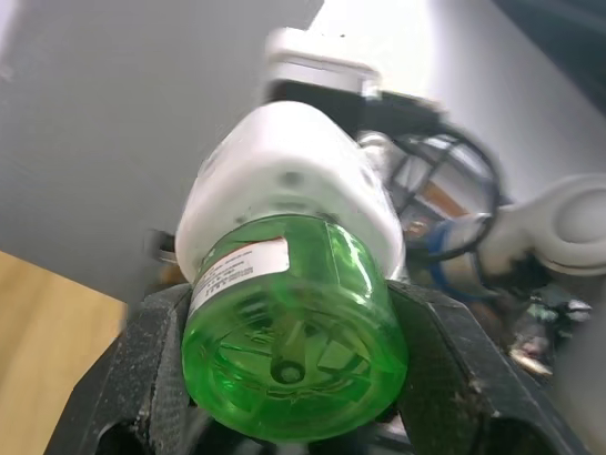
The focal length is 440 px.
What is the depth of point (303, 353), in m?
0.08
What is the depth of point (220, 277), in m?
0.08
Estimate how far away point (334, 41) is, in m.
0.17
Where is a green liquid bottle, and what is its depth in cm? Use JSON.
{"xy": [293, 350], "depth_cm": 8.2}
